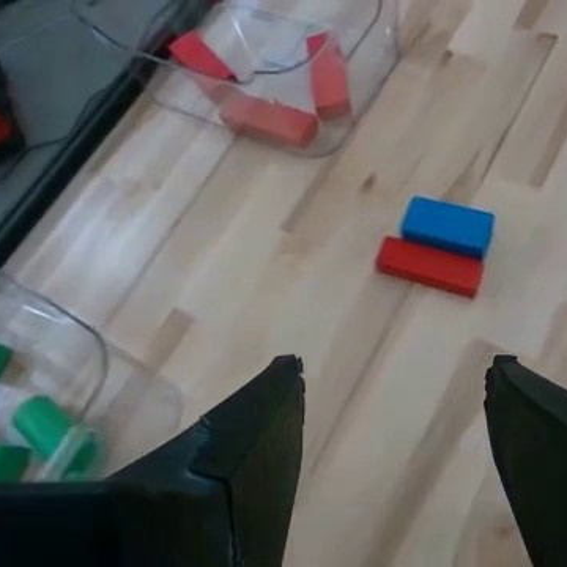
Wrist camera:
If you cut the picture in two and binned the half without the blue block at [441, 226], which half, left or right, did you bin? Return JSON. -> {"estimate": "left"}
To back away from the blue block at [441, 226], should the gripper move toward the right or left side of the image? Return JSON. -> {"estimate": "left"}
